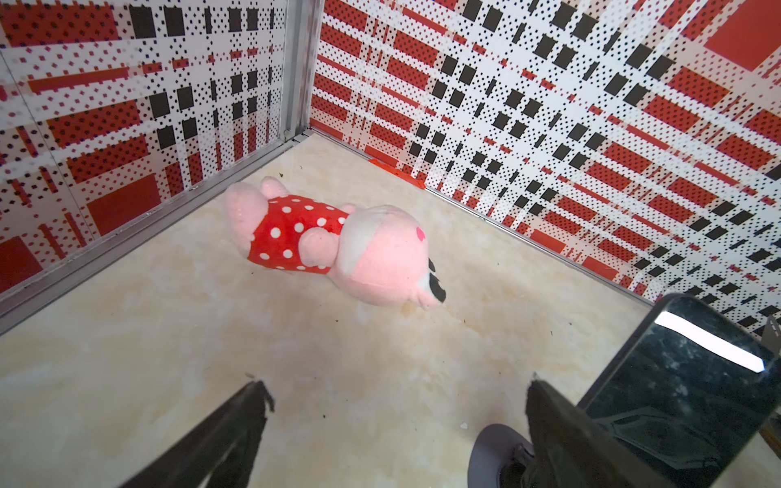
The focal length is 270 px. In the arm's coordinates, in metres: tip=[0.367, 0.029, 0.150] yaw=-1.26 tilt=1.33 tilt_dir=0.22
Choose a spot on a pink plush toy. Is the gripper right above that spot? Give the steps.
Pink plush toy: at (362, 246)
Going straight down, the gripper lands at: (321, 486)
Error right in the picture ≈ -0.006 m, ignoring height (the point only appears right of the landing spot because of the viewpoint)
Error up in the picture ≈ 0.133 m
Picture right, in the arm's axes = (cos(yaw), sin(yaw)) = (cos(-1.26), sin(-1.26)) = (0.306, -0.952)
Picture up, in the arm's axes = (-sin(yaw), cos(yaw)) = (0.952, 0.306)
Move = error right * picture right + error up * picture up = -0.006 * (0.306, -0.952) + 0.133 * (0.952, 0.306) = (0.125, 0.046) m
New position = tip + move = (0.367, 0.029) + (0.125, 0.046) = (0.492, 0.075) m
Length of the move = sqrt(0.125^2 + 0.046^2) = 0.133 m
Lined up (within 0.02 m)? 0.133 >= 0.02, so no
